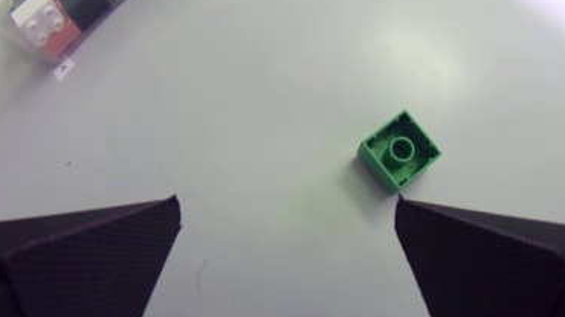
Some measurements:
**Question:** From this vantage point, how far off is the lone green brick seen at x=396, y=154? Measure in cm.
**Answer:** Depth: 18 centimeters.

**Question:** Roughly how far is the lone green brick seen at x=396, y=154 from the spot at x=403, y=87 in the actual scene? Measure in cm.
**Answer:** Approximately 5 centimeters.

**Question:** Give me the depth of the spot at x=133, y=156. Measure in cm.
**Answer:** I'd estimate 20 centimeters.

**Question:** Which object, the spot at x=147, y=186 or the spot at x=344, y=314, has more distance to the camera?
**Answer:** The spot at x=147, y=186, it's more distant.

**Question:** How much distance lies between the spot at x=147, y=186 and the spot at x=380, y=307, point to point? Measure in cm.
**Answer:** Estimated: 15 centimeters.

**Question:** distance from camera to the spot at x=283, y=243? Measure in cm.
**Answer:** The camera is 18 centimeters from the spot at x=283, y=243.

